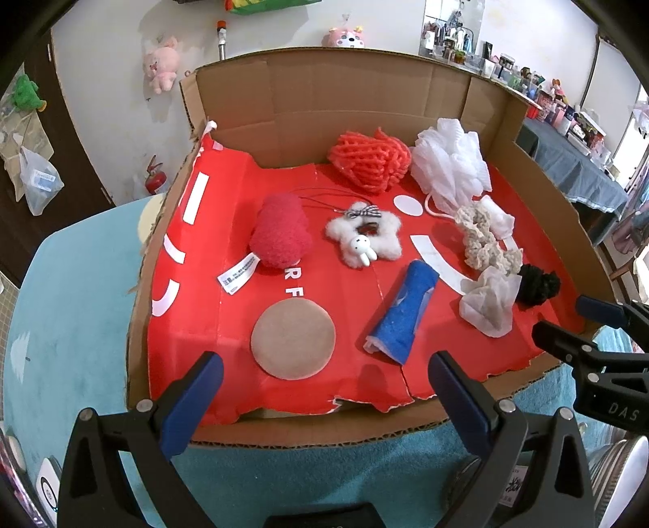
The spot at (x=384, y=414): more than 70 mm from the lens or not? (Y/N)
Y
Between the spot at (x=452, y=305) and the spot at (x=316, y=104), how far is it in millimetres?
223 mm
If you measured straight from the spot at (x=244, y=454) to the spot at (x=377, y=408) with a ruler, what would you get in millimetres?
89 mm
I'd like the distance from the camera to the spot at (x=162, y=228). Use millimetres.
133 mm
